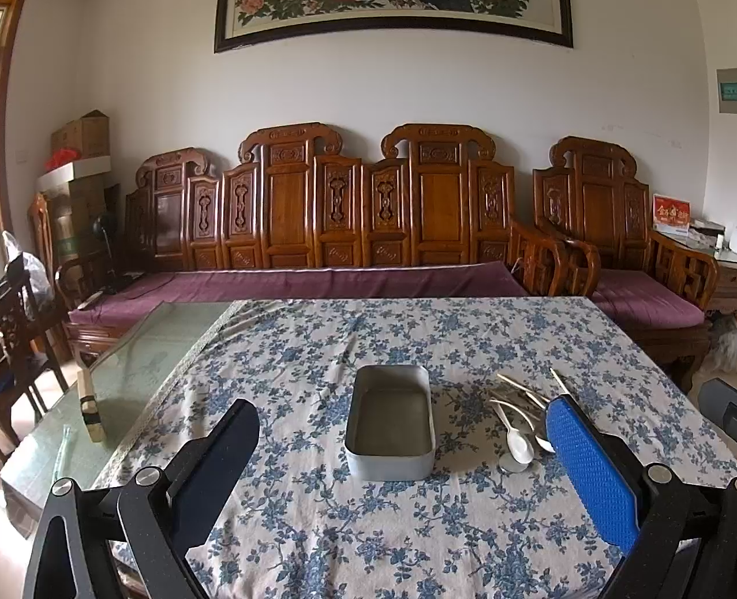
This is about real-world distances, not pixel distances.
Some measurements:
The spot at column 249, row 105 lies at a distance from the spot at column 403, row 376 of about 158 centimeters.
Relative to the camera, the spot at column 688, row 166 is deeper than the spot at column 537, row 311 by 44 centimeters.
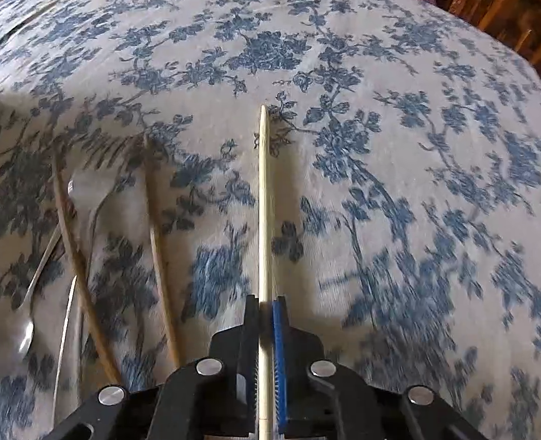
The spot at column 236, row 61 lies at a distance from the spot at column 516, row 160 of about 24 centimeters.
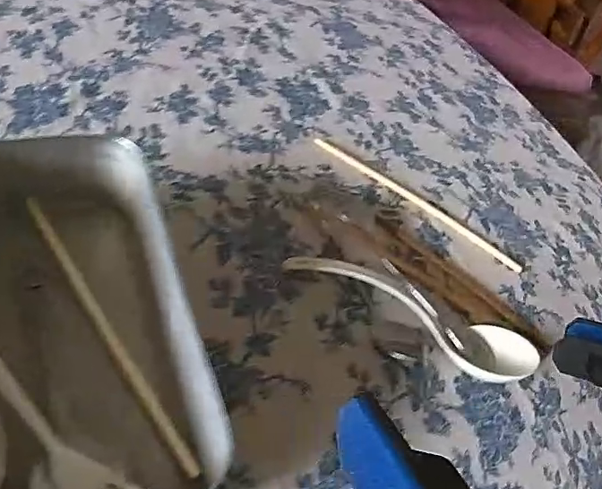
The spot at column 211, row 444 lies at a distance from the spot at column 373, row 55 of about 51 centimeters.
